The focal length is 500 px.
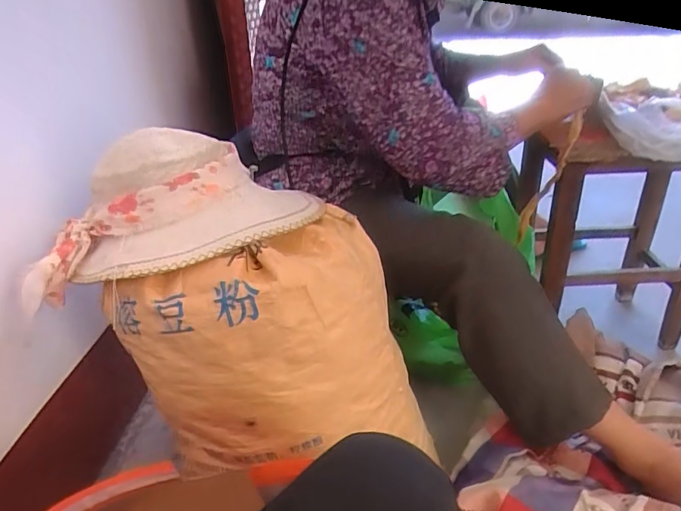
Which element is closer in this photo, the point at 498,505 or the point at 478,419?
the point at 498,505

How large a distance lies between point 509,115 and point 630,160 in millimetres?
256

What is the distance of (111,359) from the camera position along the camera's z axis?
81.9 cm

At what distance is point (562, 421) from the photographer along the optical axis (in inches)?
26.59

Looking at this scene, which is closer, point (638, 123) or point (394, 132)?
point (394, 132)

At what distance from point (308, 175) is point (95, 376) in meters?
0.464

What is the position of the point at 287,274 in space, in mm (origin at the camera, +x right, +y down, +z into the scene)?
(-54, 19, 514)

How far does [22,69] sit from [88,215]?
23.3 cm

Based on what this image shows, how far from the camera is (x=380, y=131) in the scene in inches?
26.73

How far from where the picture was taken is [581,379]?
2.061 feet

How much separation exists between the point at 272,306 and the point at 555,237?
0.607 meters

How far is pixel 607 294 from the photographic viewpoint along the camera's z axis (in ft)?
3.783

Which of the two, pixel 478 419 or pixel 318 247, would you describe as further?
pixel 478 419

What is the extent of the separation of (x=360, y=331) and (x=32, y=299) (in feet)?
1.196

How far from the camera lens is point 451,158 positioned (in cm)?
66.8

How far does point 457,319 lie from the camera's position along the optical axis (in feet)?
2.220

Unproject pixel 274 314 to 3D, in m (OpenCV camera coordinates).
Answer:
(-0.065, 0.059, 0.502)

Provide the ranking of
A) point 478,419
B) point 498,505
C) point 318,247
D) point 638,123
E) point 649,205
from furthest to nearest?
point 649,205
point 478,419
point 638,123
point 498,505
point 318,247

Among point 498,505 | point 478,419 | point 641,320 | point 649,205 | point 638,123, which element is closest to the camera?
point 498,505

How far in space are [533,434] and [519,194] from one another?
0.509 m

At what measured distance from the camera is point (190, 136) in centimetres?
59.9

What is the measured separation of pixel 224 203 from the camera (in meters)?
0.568

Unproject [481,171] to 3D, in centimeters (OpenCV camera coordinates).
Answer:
(19.9, -11.7, 70.2)
